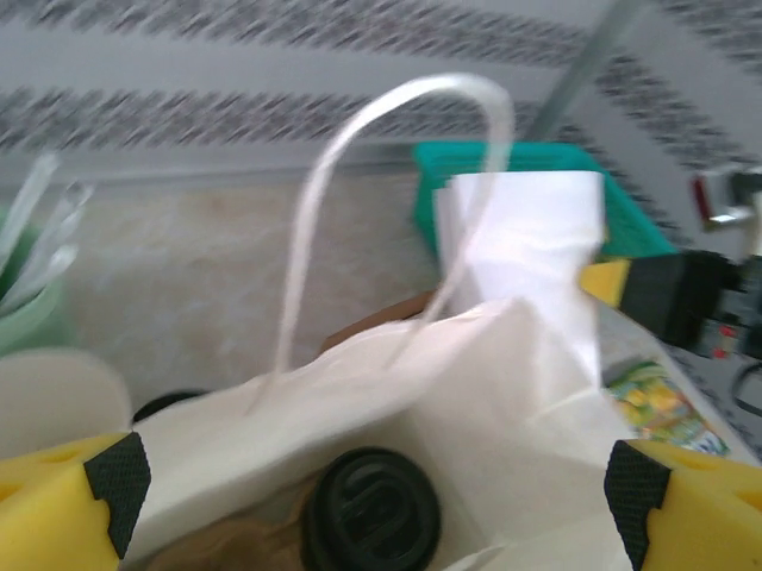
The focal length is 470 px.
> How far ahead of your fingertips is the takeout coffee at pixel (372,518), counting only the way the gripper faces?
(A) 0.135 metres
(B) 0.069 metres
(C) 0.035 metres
(A)
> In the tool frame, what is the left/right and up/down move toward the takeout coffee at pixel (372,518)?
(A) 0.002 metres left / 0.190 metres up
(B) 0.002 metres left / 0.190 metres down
(B)
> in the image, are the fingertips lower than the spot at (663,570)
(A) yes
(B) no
(B)
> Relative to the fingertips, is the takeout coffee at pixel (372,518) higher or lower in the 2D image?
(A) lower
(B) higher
(A)
